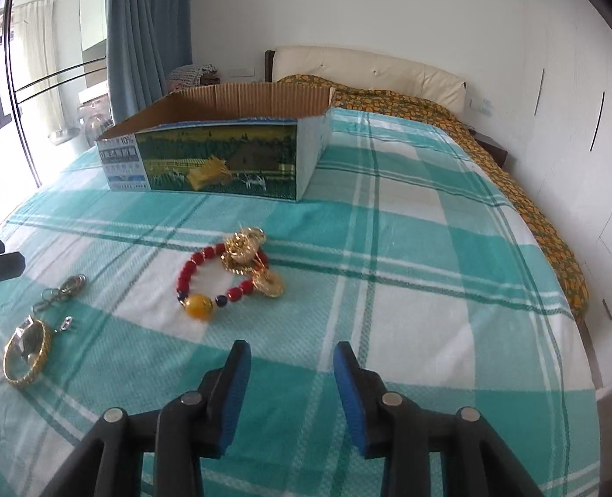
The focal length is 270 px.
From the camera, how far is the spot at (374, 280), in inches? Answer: 7.6 in
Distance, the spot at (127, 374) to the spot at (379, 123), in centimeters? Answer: 61.9 cm
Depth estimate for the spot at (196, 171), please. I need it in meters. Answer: 0.261 m
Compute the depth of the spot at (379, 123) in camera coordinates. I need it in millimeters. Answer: 546 mm
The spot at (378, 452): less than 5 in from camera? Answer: Yep
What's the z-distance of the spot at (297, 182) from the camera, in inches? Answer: 10.0 in
